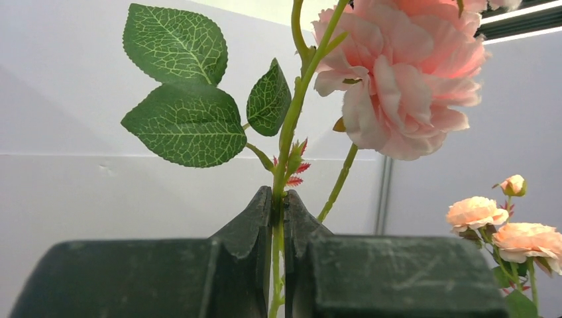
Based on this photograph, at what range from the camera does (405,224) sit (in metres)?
0.939

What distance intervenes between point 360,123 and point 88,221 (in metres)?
0.661

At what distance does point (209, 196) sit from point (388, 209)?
0.629 m

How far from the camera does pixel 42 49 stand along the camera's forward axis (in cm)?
51.1

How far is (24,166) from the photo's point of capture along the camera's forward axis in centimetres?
52.4

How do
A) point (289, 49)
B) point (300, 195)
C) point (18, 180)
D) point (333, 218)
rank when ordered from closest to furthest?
point (18, 180) < point (289, 49) < point (300, 195) < point (333, 218)

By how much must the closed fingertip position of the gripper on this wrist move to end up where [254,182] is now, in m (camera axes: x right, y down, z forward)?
(-0.069, 0.040, 0.619)

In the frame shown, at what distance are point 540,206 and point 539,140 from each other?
0.495 feet

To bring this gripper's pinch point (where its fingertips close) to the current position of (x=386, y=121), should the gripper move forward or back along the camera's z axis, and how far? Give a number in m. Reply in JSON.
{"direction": "back", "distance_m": 0.047}

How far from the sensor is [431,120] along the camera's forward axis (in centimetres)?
9.8

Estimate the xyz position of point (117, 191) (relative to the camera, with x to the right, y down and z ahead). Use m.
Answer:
(-0.349, 0.065, 0.608)

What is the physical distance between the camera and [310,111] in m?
0.796

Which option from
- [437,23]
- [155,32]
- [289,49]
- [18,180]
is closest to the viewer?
[437,23]

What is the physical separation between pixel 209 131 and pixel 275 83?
0.039 metres

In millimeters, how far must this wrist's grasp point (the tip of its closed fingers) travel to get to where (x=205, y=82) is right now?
69

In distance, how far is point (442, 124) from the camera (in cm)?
9.8

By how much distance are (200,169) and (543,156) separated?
797mm

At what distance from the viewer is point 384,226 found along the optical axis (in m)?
1.012

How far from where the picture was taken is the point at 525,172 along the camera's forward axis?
26.54 inches

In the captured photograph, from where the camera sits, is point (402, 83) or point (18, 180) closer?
point (402, 83)

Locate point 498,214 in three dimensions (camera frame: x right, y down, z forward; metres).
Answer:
(0.284, 0.070, 0.369)

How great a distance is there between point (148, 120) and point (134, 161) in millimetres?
587

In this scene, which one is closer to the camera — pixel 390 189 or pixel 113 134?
pixel 113 134

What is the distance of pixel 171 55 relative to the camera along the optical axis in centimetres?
10.9

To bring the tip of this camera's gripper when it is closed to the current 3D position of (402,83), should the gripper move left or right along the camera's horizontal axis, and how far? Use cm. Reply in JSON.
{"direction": "right", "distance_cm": 4.3}

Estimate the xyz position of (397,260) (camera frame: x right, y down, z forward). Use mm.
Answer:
(13, 11, 33)
